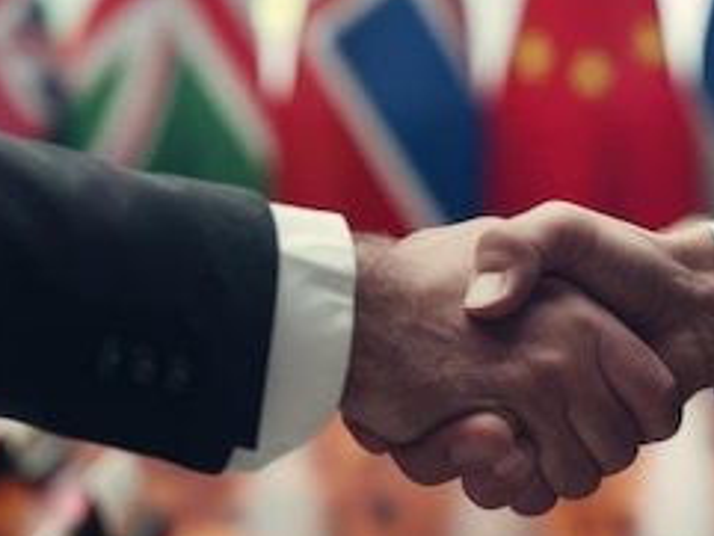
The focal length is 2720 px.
Question: Along the viewing direction, how far away is the white shirt cuff at column 303, row 333? Reply in plain English.
Answer: It's roughly 40.4 inches from the lens.

Question: What is the distance between the camera and the spot at column 413, row 306? Reply in plain English.
Answer: I'd say 43.0 inches.

Question: Roughly how far is the white shirt cuff at column 303, row 333 from the spot at column 182, row 442 in the actual scene? Reply in plain English.
Answer: Around 2.5 inches, point to point.

Question: Not the pixel distance, the real one: how far is the spot at column 659, row 389 from the spot at column 413, row 306? Reply in plain English.
Answer: roughly 4.1 inches

Question: I'm checking: the spot at column 659, row 389 further than 25 inches from the camera? Reply YES or NO.
Answer: YES

Question: Looking at this photo, what's the depth of the spot at column 93, row 342? Reply in plain English.
Answer: 38.5 inches.

Question: What's the range from the camera to the spot at column 182, row 442? Reply in plain English.
Answer: The depth is 39.3 inches.

